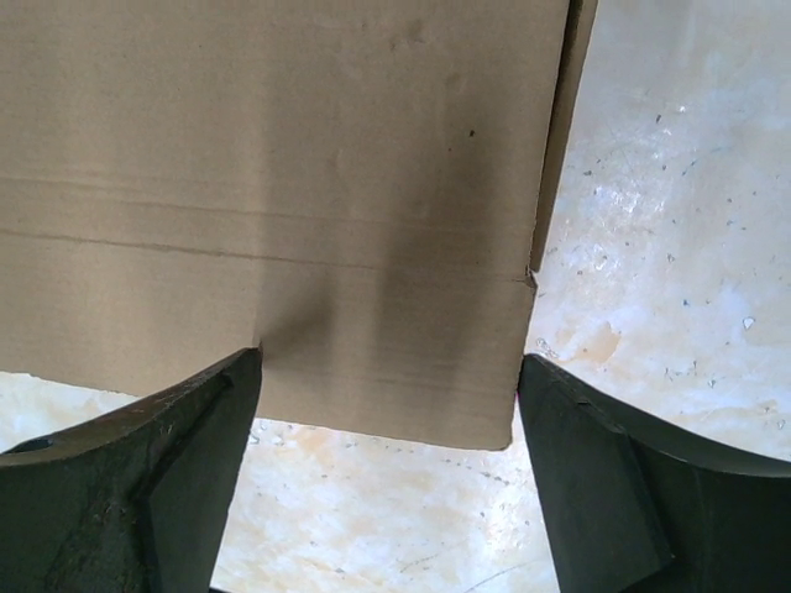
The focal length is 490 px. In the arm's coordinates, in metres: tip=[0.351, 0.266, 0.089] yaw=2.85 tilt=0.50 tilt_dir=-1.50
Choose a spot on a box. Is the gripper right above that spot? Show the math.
Box: pixel (314, 182)
Where the gripper would land: (383, 366)
Error right in the picture ≈ -0.019 m
Error up in the picture ≈ 0.054 m
Picture right, in the arm's axes = (cos(yaw), sin(yaw)) = (cos(2.85), sin(2.85)) = (-0.958, 0.287)
Picture up, in the arm's axes = (-sin(yaw), cos(yaw)) = (-0.287, -0.958)
Move = error right * picture right + error up * picture up = -0.019 * (-0.958, 0.287) + 0.054 * (-0.287, -0.958) = (0.003, -0.057) m
Goal = tip + move = (0.351, 0.266) + (0.003, -0.057) = (0.354, 0.209) m
Distance to move = sqrt(0.003^2 + (-0.057)^2) = 0.057 m
Lined up (within 0.02 m)? 0.057 >= 0.02, so no
